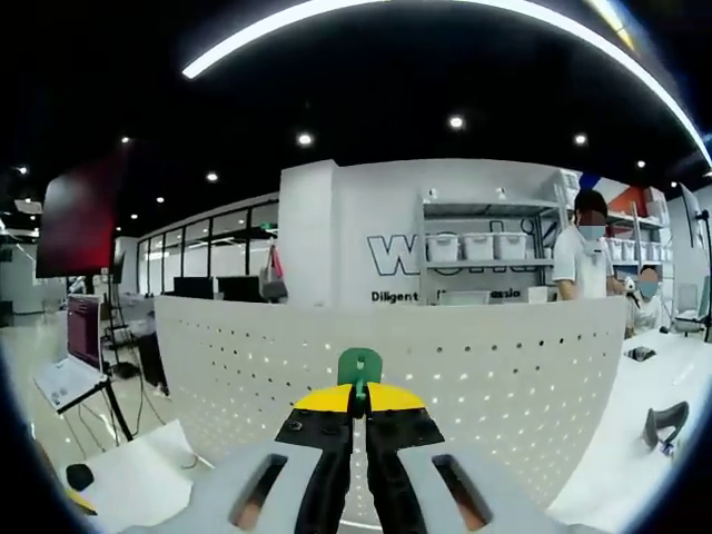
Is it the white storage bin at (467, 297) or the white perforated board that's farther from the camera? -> white storage bin
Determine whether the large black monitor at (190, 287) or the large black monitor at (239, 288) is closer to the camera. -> large black monitor at (190, 287)
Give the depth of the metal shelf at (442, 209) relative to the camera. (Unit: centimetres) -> 210.0
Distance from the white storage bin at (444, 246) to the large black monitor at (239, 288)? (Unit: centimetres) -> 289.1
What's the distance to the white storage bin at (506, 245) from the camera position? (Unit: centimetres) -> 179.9
